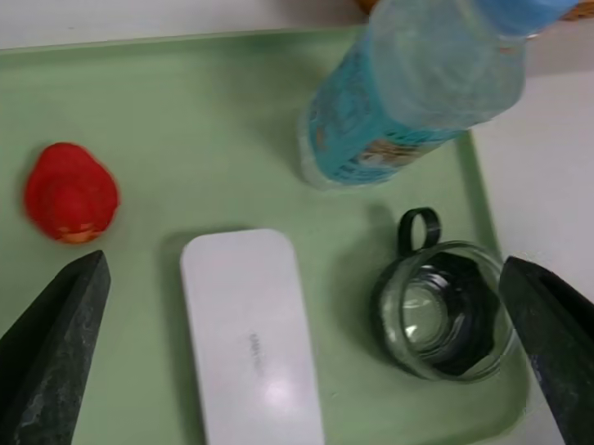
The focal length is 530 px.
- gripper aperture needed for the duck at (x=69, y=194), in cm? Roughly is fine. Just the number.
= 5
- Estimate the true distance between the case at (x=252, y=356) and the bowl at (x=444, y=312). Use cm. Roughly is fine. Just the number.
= 13
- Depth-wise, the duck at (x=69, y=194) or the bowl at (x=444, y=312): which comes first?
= duck
